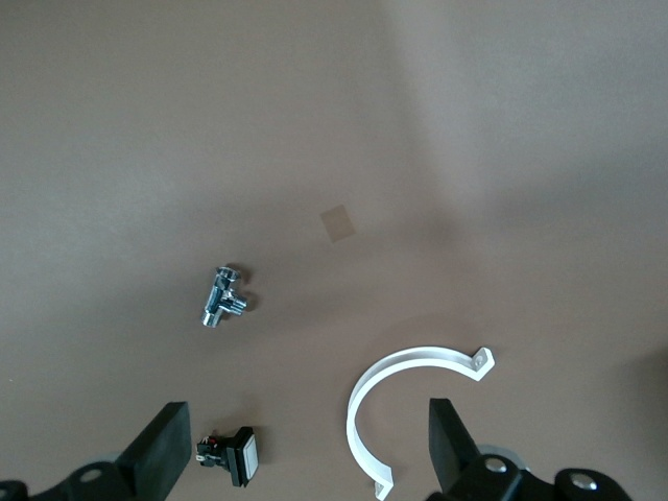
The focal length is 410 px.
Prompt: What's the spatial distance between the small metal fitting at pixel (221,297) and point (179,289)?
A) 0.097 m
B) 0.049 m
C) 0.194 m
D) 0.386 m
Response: B) 0.049 m

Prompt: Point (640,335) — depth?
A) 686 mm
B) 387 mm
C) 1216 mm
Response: B) 387 mm

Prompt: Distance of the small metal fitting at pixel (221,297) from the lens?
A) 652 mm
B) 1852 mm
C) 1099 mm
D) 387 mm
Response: D) 387 mm

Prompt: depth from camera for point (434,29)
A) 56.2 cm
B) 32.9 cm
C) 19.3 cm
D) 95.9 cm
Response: B) 32.9 cm

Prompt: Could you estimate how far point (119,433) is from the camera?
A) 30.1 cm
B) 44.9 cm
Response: B) 44.9 cm

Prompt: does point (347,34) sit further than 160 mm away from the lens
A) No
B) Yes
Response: B) Yes

